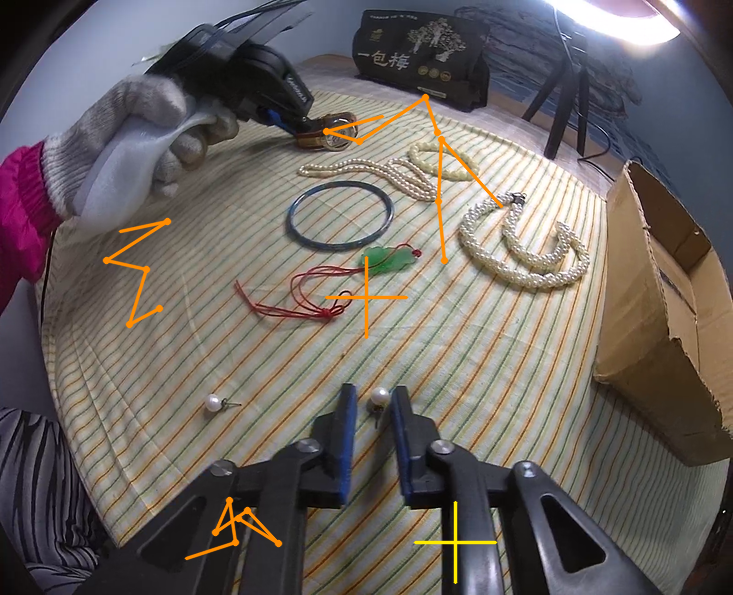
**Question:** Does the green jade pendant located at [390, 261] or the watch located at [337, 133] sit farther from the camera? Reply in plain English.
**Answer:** Between the green jade pendant located at [390, 261] and the watch located at [337, 133], the one lying at greater depth is the watch.

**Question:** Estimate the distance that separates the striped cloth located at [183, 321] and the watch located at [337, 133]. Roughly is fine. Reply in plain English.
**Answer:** As the crow flies, the striped cloth located at [183, 321] to the watch located at [337, 133] is 8 in.

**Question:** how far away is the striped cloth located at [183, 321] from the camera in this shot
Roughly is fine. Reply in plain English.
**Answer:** The striped cloth located at [183, 321] is at a depth of 6 in.

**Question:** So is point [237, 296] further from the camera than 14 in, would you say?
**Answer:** no

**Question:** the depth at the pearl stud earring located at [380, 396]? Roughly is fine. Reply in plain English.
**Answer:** From the lens, the pearl stud earring located at [380, 396] is about 5 in away.

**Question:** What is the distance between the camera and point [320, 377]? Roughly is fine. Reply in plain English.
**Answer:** From the look of it, point [320, 377] is 5 in from the camera.

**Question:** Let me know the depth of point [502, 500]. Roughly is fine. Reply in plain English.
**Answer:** The depth of point [502, 500] is 2 in.

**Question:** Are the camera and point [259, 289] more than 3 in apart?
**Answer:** yes

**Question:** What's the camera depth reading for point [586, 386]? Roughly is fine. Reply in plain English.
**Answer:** Along the camera's viewing axis, point [586, 386] is 5 in out.

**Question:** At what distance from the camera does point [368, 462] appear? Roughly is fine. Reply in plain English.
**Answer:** From the viewpoint of this photo, point [368, 462] is 4 in away.

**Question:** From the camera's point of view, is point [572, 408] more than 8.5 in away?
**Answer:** no

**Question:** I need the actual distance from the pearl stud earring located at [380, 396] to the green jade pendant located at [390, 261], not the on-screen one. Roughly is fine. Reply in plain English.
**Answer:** Going straight from the pearl stud earring located at [380, 396] to the green jade pendant located at [390, 261] covers 3 in.

